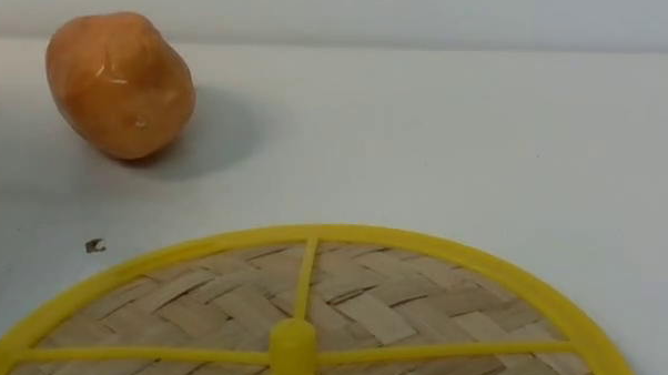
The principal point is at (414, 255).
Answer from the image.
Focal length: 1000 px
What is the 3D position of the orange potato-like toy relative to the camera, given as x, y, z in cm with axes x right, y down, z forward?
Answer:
[-12.5, -7.4, 43.2]
